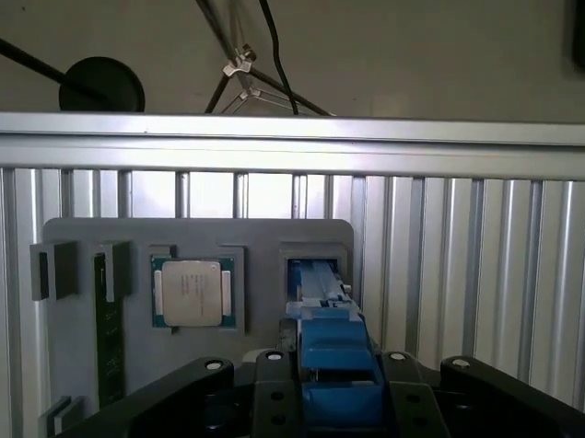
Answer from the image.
How far does the camera sit from the surface at (161, 213)? [mm] Format: JSON
=> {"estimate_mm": 246}
How far does the camera sit from the surface at (240, 342)? [mm] Format: JSON
=> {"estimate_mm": 242}
How far does the camera sit from the surface at (77, 109)? [mm] Format: JSON
=> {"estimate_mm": 1047}
How far does the camera sit from the surface at (168, 63)? [mm] Format: JSON
=> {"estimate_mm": 1067}
How far does the camera sit from the surface at (423, 78)? [mm] Format: JSON
=> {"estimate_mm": 1047}
How far does the camera sit from the surface at (474, 213)? [mm] Format: JSON
=> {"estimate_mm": 247}
Estimate how far from the lens the surface at (400, 269) is. [mm] Format: JSON
=> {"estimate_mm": 247}
Distance of the surface at (423, 78) relative to the surface at (77, 109)? [mm] Format: JSON
=> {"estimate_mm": 998}
